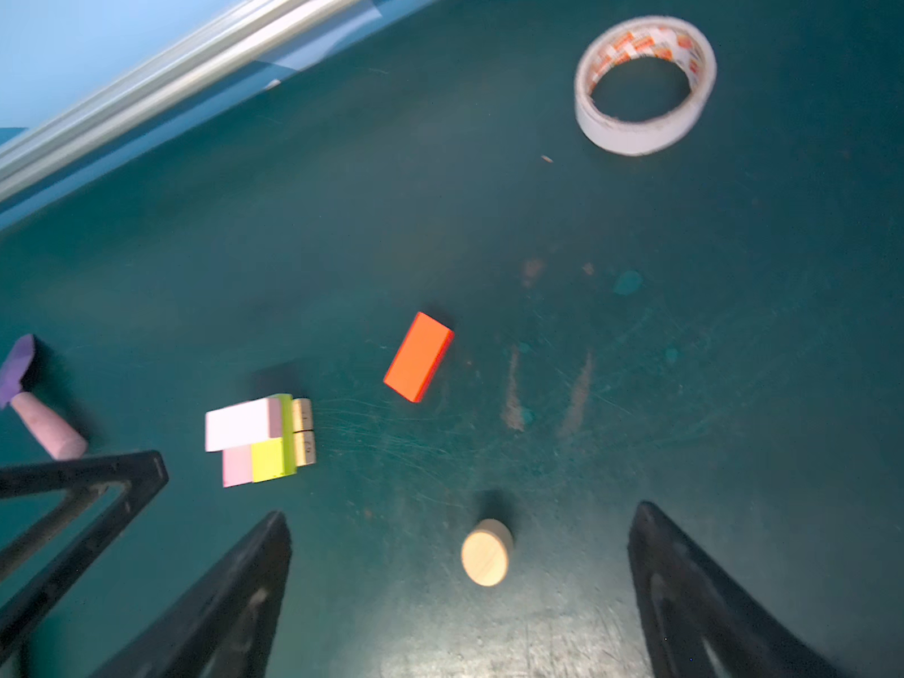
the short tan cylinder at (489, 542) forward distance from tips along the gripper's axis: 9.0cm
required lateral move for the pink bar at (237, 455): Left
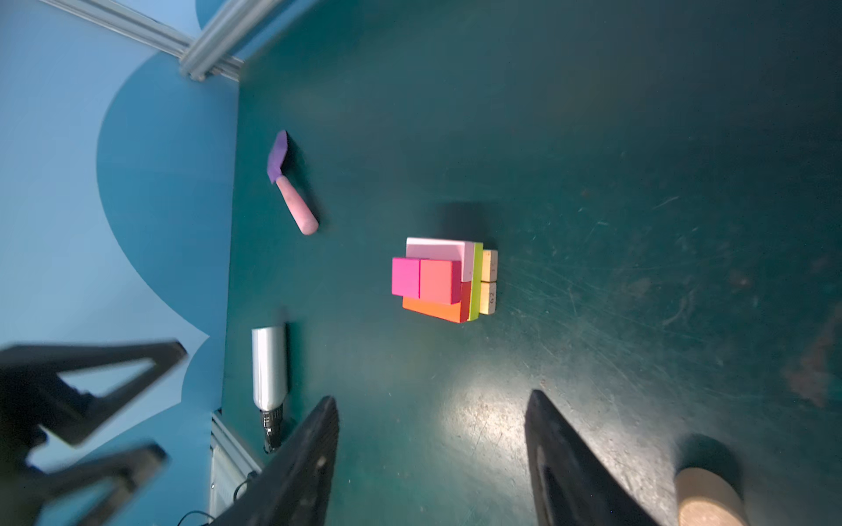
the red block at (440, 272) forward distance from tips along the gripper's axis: 12.8cm
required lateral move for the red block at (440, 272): Right
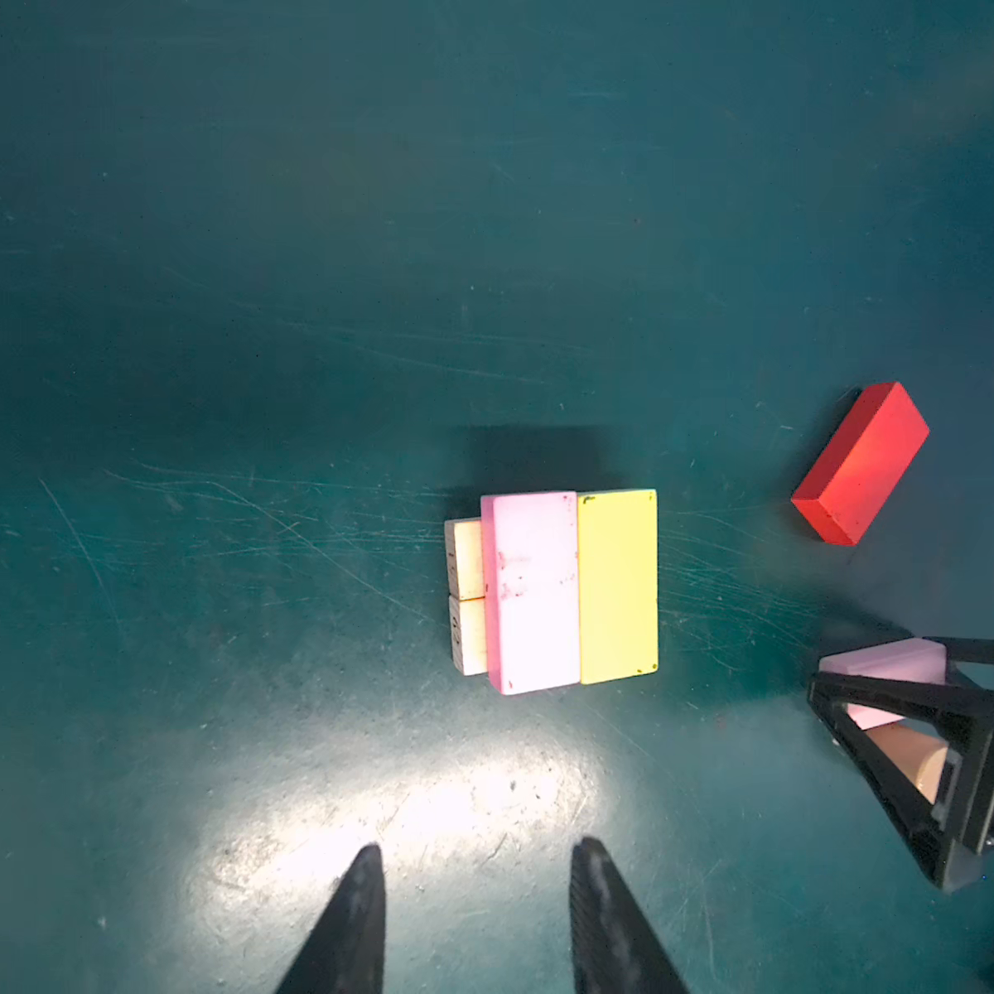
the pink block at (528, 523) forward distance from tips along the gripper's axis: 9.8cm
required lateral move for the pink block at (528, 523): Right
